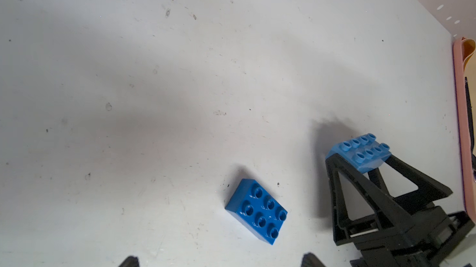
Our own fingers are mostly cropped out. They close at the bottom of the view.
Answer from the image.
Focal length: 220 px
how far r the fingers from the blue lego brick seen at (257, 210)
In cm, please. Just the number.
=> 9.5
